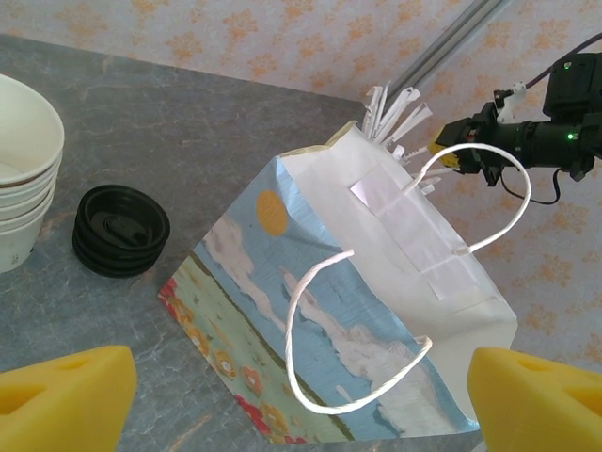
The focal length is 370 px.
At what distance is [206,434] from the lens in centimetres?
37.8

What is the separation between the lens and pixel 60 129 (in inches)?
9.96

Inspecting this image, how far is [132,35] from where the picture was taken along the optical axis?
0.53m

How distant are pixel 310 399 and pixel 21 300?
0.935ft

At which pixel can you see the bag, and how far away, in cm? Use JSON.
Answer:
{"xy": [414, 221], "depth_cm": 31.4}

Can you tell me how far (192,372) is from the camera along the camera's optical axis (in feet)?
1.31

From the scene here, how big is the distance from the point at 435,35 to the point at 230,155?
1.649ft

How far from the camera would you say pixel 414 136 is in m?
0.84

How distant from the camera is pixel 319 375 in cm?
28.6

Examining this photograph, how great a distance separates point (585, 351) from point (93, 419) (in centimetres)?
76.2

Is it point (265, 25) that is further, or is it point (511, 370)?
point (265, 25)

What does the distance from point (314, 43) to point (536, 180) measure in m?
0.46

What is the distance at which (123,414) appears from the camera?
3.53 inches

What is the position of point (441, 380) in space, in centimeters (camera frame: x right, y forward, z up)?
(8.6, 21.7, -9.1)

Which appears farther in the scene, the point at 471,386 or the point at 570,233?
the point at 570,233

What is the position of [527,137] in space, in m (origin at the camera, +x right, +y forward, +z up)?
(0.277, 0.440, 0.107)

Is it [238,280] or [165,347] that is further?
[165,347]

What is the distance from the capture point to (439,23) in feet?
2.35
